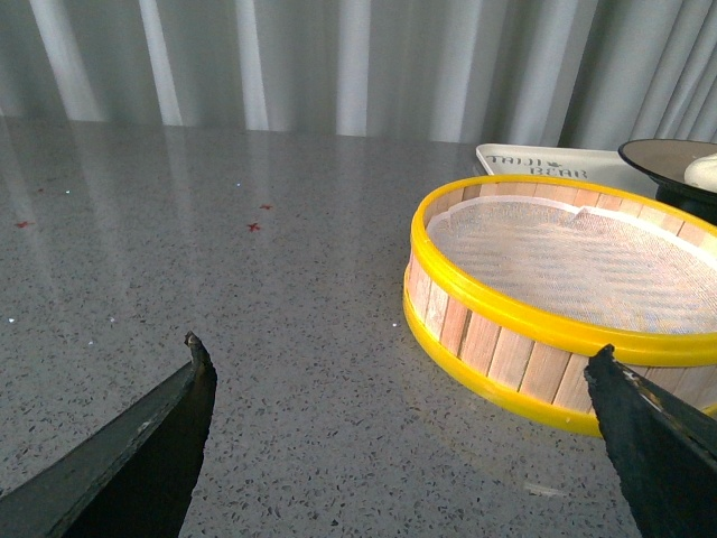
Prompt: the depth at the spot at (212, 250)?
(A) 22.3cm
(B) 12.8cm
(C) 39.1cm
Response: C

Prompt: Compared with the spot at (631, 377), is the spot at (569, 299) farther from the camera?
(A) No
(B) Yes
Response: B

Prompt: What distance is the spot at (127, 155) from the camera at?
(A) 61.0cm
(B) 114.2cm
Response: A

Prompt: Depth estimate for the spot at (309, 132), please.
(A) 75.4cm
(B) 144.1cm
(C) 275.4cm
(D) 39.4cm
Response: A

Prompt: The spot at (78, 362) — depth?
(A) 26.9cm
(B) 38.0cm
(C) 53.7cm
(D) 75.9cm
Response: A

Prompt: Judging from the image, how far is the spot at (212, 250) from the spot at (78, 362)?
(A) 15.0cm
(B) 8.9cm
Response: A

